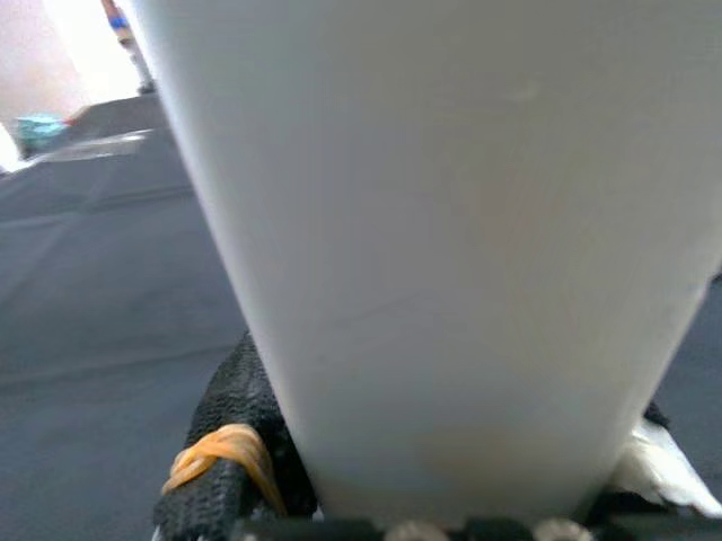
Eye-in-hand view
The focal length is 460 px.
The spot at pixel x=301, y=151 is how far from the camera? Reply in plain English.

I'd say 0.047m.

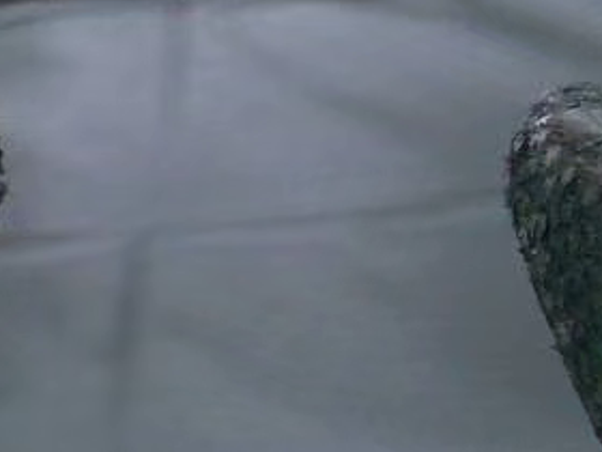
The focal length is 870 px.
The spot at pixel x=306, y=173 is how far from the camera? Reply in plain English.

I'd say 0.313m.

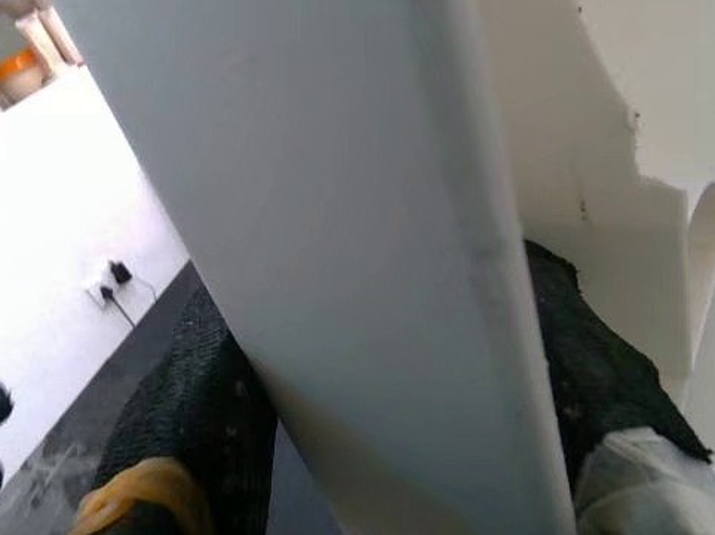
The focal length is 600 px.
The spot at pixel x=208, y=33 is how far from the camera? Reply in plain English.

I'd say 0.059m.

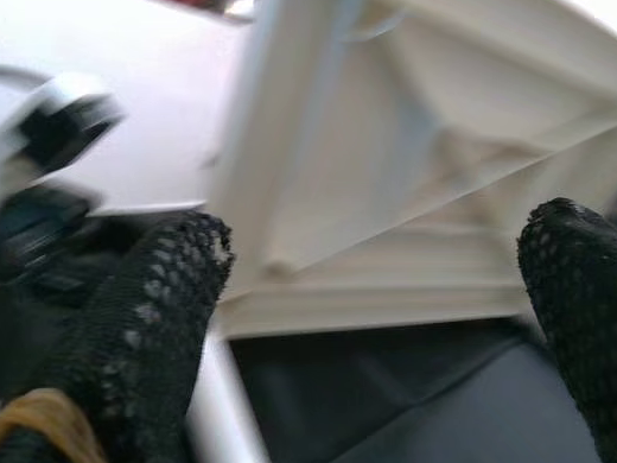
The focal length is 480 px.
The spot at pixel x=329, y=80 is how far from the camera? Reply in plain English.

I'd say 0.280m.

